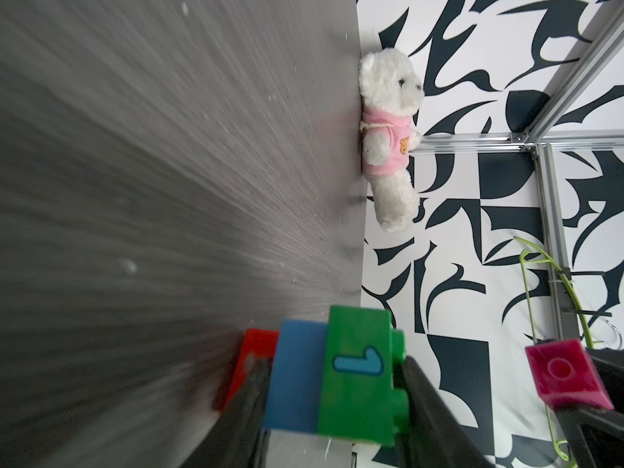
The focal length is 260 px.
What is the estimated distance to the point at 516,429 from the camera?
0.505 meters

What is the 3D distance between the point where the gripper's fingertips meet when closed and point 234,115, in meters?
0.096

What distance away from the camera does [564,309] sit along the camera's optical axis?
510 mm

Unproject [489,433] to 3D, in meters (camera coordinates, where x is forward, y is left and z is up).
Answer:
(0.516, -0.359, -0.377)

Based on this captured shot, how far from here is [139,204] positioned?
6.5 centimetres

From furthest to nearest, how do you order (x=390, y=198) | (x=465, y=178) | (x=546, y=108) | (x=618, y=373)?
(x=465, y=178) > (x=546, y=108) > (x=390, y=198) > (x=618, y=373)

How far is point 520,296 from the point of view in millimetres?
559

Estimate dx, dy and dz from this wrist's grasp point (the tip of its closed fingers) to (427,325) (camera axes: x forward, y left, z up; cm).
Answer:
(50.2, -26.4, -15.1)

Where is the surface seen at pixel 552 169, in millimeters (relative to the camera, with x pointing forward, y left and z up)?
(583, -577, 143)

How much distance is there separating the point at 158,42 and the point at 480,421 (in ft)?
2.373

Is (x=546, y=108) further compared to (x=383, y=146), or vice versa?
(x=546, y=108)

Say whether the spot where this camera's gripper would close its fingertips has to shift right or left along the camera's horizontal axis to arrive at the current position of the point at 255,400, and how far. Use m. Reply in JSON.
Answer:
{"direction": "left", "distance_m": 0.023}

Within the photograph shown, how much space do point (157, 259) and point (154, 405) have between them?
0.037 meters

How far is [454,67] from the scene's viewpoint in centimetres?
49.2

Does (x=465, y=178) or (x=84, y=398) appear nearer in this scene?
(x=84, y=398)

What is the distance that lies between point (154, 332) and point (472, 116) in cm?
73.8

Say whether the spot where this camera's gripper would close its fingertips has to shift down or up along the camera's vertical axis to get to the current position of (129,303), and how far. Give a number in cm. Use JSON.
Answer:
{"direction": "up", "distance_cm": 3.2}

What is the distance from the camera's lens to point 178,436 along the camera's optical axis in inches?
3.28

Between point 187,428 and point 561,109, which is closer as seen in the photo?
point 187,428

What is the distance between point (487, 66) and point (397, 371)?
24.41 inches

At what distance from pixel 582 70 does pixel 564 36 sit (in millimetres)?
71

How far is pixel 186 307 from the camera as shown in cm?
8.3

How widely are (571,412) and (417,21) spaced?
519mm

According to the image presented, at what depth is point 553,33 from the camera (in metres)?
0.406

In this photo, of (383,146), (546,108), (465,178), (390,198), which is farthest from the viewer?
(465,178)

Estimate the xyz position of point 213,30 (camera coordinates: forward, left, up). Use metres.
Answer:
(0.085, 0.032, 0.062)

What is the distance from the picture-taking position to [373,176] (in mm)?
485
